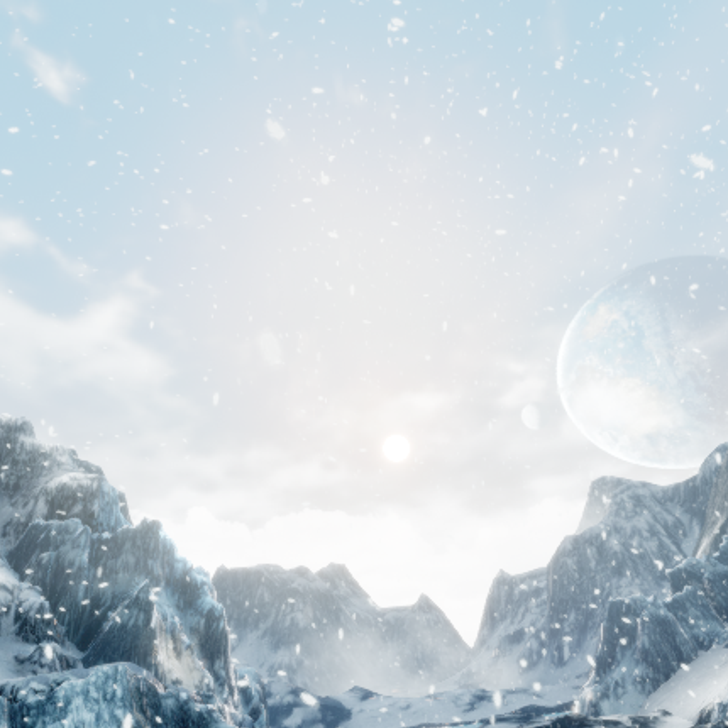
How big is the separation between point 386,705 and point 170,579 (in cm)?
3749

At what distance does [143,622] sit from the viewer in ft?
86.9

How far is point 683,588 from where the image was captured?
139 ft

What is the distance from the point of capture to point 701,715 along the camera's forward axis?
2630 cm

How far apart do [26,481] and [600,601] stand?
74338 millimetres

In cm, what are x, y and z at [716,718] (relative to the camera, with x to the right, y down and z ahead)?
(1676, 1691, 2410)

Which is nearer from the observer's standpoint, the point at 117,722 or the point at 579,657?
the point at 117,722

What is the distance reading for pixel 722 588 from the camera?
3936 cm

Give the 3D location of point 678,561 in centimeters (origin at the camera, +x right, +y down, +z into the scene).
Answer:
(4499, 2854, 7435)

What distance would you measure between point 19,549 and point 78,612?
228 inches

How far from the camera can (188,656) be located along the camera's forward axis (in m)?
28.7

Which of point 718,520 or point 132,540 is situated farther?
point 718,520

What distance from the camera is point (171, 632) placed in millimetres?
28869

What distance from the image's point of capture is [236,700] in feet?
99.5

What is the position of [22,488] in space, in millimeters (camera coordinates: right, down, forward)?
(-22441, 8428, 35947)

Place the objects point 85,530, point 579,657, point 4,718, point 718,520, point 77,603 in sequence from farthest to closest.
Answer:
point 579,657
point 718,520
point 85,530
point 77,603
point 4,718

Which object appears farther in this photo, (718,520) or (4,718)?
(718,520)

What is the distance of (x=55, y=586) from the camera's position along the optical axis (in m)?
27.8

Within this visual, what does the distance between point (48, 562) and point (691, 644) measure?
40582 mm

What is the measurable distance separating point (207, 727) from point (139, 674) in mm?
2467

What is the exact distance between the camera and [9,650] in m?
22.3

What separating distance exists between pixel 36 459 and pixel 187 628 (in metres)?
17.0

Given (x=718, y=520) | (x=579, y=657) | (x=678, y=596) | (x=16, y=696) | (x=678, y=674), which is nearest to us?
(x=16, y=696)
